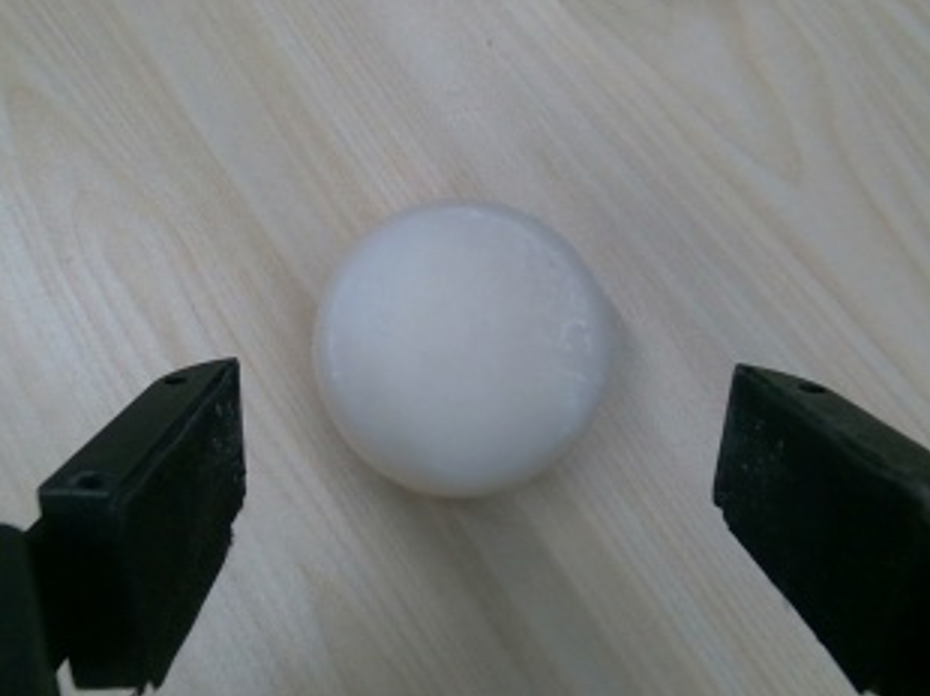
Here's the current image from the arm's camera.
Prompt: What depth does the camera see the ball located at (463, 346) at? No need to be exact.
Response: About 14 cm.

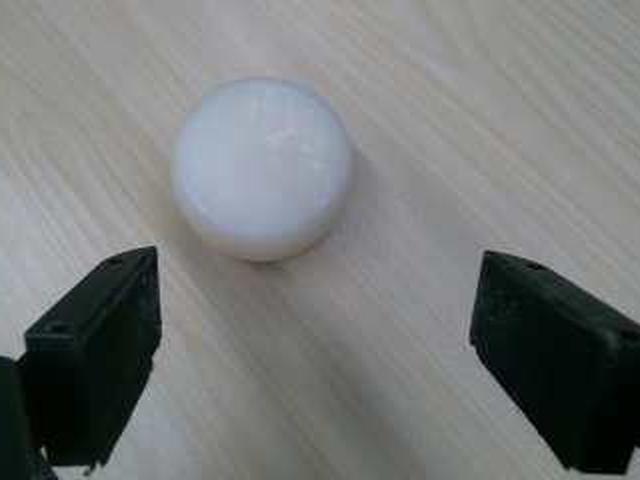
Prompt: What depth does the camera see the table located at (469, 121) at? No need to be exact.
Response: About 19 cm.

